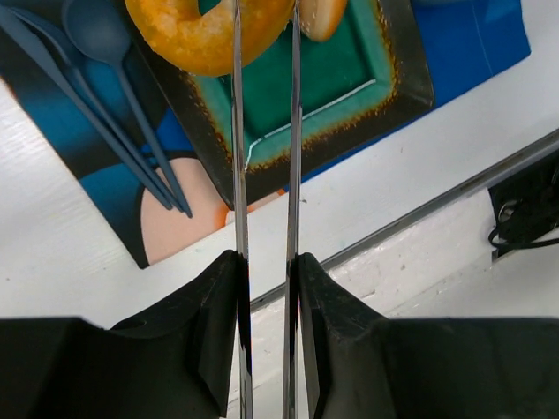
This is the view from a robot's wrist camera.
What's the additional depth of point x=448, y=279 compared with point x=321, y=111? 11.4 centimeters.
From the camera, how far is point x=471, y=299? 43.5 centimeters.
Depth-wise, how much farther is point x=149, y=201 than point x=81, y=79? 4.3 centimeters.
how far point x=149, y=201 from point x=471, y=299 40.2 centimeters.
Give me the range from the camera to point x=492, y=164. 37.1 centimeters.
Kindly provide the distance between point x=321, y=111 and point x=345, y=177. 7.0 centimeters.
